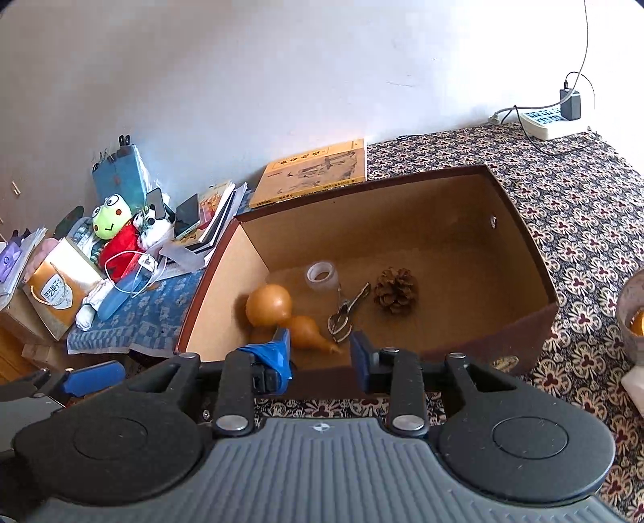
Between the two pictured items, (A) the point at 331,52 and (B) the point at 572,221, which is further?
(A) the point at 331,52

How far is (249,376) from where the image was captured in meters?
0.074

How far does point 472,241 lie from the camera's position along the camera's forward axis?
339 mm

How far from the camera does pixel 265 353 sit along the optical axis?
0.095 m

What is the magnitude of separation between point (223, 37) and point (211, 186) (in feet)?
1.247

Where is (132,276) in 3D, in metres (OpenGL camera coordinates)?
(-0.432, -0.032, -0.580)

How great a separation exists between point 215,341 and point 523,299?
0.993 feet

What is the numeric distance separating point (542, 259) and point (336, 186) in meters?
0.415

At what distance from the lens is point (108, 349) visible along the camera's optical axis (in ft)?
1.574

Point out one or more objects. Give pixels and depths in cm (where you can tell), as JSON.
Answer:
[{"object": "clear tape roll", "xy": [322, 276]}, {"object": "pine cone", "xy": [395, 290], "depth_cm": 29.5}, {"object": "metal clip", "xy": [346, 312], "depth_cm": 32.1}, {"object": "glass cup", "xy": [634, 318]}, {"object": "tan gourd", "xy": [270, 306], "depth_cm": 31.7}, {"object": "open brown box", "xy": [403, 225], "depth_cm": 34.6}]

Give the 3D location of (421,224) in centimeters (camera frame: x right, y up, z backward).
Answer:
(11.9, 4.5, -34.0)

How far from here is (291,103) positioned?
596 mm

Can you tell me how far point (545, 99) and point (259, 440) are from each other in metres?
0.787

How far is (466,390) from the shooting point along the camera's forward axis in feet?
0.208

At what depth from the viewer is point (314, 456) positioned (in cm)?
4.6

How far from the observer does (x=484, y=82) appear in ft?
1.586

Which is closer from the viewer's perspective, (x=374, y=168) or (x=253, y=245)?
(x=253, y=245)

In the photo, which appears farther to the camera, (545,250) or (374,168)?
(374,168)
